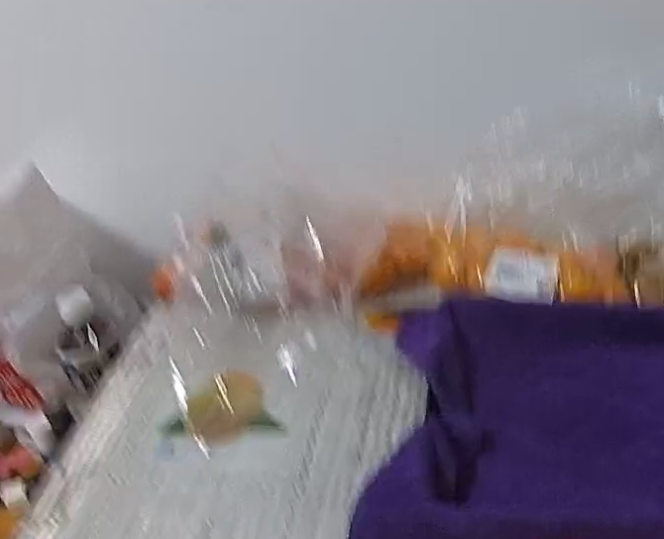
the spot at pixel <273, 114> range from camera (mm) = 594
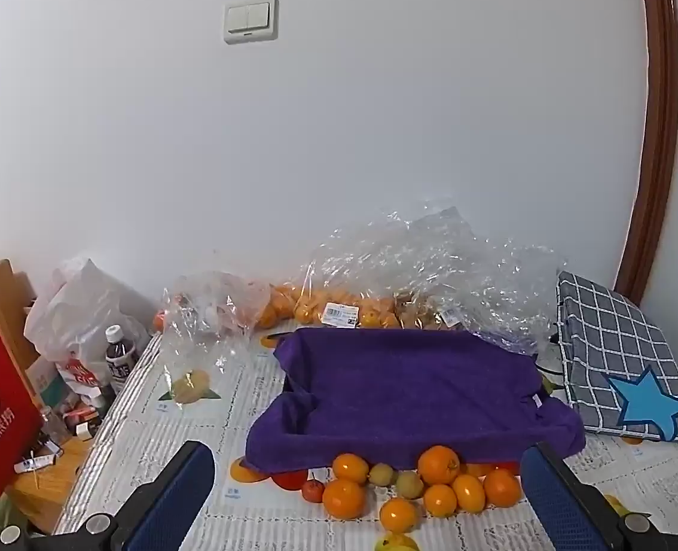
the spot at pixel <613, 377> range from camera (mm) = 428
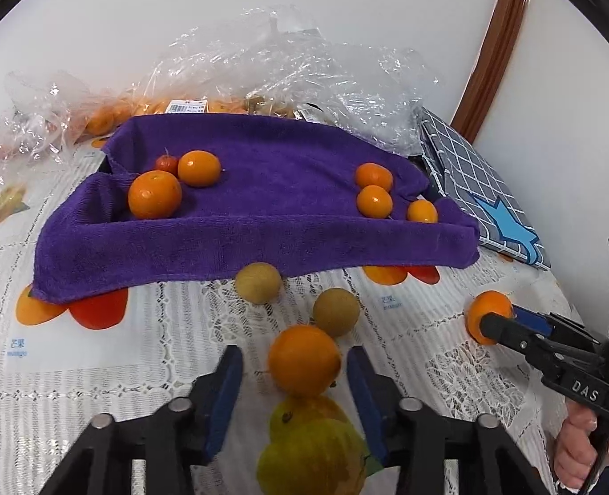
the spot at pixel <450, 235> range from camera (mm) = 223
